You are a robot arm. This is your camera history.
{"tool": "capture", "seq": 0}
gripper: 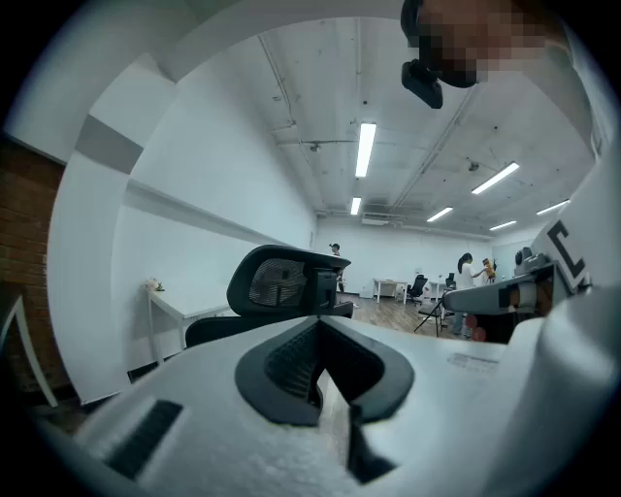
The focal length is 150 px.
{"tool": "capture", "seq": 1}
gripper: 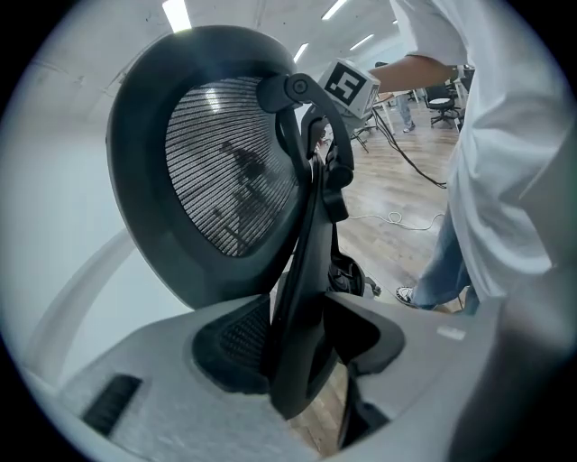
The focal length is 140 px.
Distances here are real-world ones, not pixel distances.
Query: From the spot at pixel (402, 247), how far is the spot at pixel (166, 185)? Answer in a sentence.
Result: distance from the spot at pixel (402, 247) to the spot at pixel (166, 185) is roughly 4.6 ft
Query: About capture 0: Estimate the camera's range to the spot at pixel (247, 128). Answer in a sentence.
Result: The spot at pixel (247, 128) has a depth from the camera of 5.0 ft.
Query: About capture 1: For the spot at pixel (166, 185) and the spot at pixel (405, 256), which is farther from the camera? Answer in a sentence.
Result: Seen from the camera, of the spot at pixel (166, 185) and the spot at pixel (405, 256) the further one is the spot at pixel (405, 256).
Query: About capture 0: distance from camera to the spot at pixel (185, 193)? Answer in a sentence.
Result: From the lens, the spot at pixel (185, 193) is about 3.3 ft away.
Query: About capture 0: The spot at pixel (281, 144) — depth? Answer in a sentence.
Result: The depth of the spot at pixel (281, 144) is 7.3 ft.
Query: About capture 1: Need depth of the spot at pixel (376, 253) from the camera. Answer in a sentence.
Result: Relative to the camera, the spot at pixel (376, 253) sits at a depth of 3.6 ft.
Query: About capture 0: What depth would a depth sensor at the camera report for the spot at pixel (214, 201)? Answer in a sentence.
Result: The camera is separated from the spot at pixel (214, 201) by 4.3 ft.
